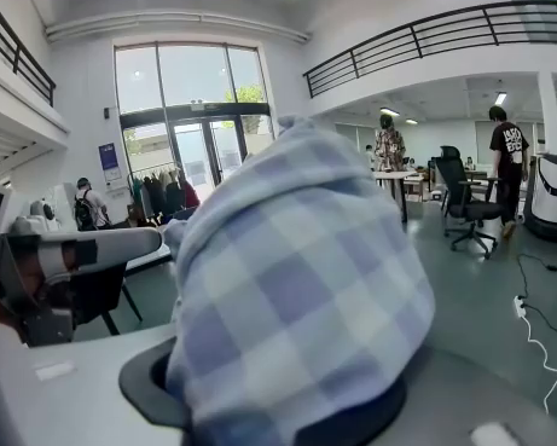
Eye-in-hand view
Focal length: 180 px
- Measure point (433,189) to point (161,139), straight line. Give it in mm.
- About 6825 mm
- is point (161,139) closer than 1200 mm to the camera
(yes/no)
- No
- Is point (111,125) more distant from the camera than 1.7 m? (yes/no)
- Yes
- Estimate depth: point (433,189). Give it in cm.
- About 438.8 cm
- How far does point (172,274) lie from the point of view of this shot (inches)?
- About 75.2 in
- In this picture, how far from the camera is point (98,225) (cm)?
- About 191.4 cm
